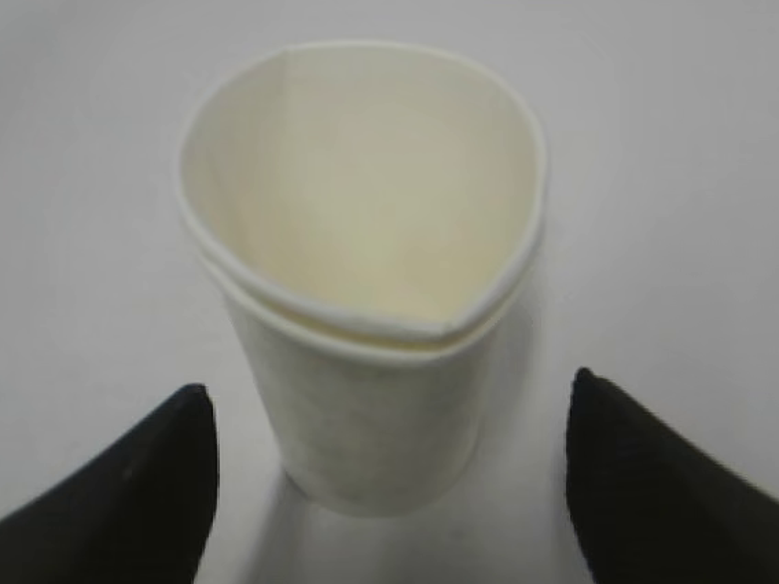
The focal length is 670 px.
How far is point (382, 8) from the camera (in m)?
0.345
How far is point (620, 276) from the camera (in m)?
0.216
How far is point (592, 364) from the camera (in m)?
0.193
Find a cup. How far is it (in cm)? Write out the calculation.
Pixel: (363, 176)
Edges: (307, 44), (473, 447)
Size in the image = sqrt((473 - 307)^2 + (447 - 44)^2) = 436 px
Real size ≈ 10.1 cm
Distance from the camera = focal length * real size / size in the image = 670 * 10.1 / 436 = 15.5 cm
